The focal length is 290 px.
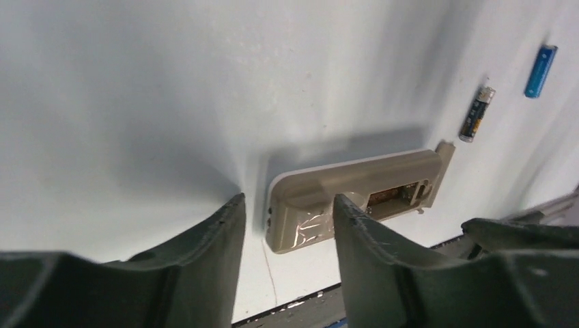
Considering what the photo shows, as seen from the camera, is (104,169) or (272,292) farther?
(272,292)

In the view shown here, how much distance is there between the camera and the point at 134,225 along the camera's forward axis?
0.419ft

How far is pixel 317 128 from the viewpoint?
0.15 metres

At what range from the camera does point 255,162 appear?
0.14 meters

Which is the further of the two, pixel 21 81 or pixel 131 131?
pixel 131 131

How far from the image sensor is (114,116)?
10.4cm

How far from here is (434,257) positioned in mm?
73

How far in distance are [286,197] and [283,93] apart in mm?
49

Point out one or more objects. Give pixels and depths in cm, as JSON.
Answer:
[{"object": "blue battery", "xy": [539, 72], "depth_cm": 24.4}, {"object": "dark battery", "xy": [476, 113], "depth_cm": 22.2}]

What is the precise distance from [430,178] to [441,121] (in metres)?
0.05

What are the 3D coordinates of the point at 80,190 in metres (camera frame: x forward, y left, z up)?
(0.109, 0.080, -0.010)

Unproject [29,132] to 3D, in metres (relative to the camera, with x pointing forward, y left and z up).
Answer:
(0.093, 0.084, 0.010)

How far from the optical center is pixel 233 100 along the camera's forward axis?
124 millimetres

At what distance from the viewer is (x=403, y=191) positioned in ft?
0.66

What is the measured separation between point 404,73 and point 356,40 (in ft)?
0.15

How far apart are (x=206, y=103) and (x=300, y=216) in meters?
0.07

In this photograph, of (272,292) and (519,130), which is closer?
(272,292)

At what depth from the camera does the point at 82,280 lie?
39mm
